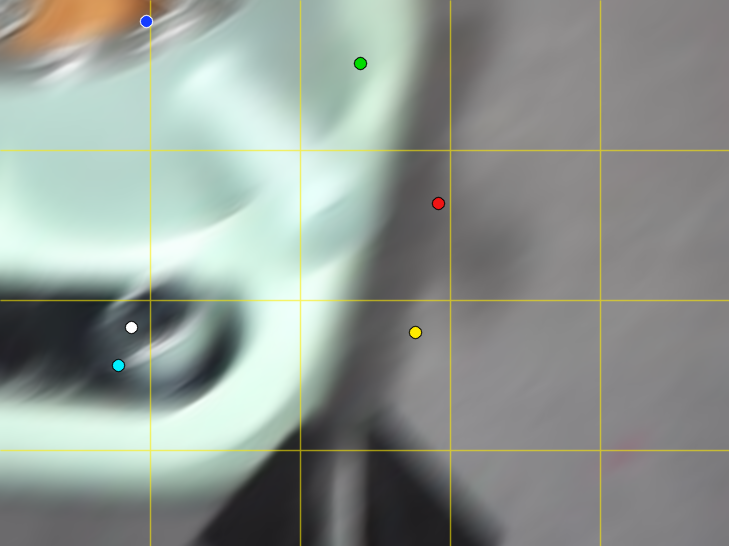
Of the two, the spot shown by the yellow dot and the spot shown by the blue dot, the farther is the spot shown by the yellow dot.
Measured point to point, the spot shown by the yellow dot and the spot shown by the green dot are 11.3 centimetres apart.
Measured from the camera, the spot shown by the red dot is 47.6 centimetres away.
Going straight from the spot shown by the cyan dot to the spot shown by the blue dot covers 11.5 centimetres.
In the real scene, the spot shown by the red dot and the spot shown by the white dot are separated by 15.8 centimetres, point to point.
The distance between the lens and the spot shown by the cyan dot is 37.7 centimetres.
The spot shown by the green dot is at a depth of 45.7 centimetres.
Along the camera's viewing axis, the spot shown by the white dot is 37.0 centimetres out.
